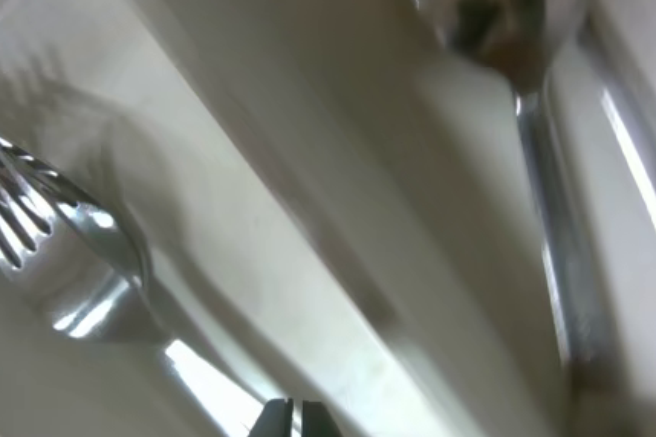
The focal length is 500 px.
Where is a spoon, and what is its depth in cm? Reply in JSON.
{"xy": [505, 14], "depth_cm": 11.3}
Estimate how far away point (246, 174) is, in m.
0.138
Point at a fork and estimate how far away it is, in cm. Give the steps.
Location: (74, 262)
Endpoints: (5, 276), (90, 196)
Size in the image = √((90 − 5)² + (276 − 196)²) = 117 px
Real size ≈ 3.2 cm
Distance from the camera = focal length × real size / size in the image = 500 × 3.2 / 117 = 13.7 cm
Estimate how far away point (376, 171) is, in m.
0.131
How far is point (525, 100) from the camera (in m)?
0.121
